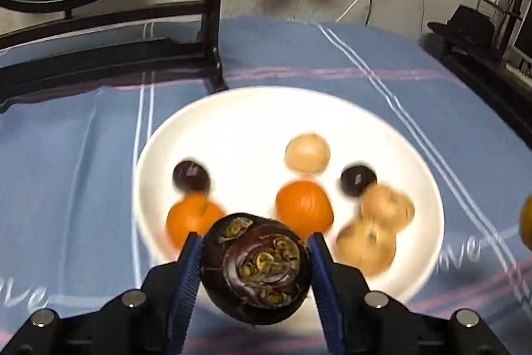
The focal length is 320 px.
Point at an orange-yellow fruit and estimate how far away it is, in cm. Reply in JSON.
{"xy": [195, 212], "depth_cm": 19.8}
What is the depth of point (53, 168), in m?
0.261
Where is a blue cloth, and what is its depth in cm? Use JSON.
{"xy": [13, 230], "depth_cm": 20.5}
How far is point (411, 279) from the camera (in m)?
0.185
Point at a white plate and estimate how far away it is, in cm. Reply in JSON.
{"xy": [238, 133], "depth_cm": 30.9}
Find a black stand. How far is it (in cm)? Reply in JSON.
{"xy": [178, 55], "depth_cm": 36.5}
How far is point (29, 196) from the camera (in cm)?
23.3
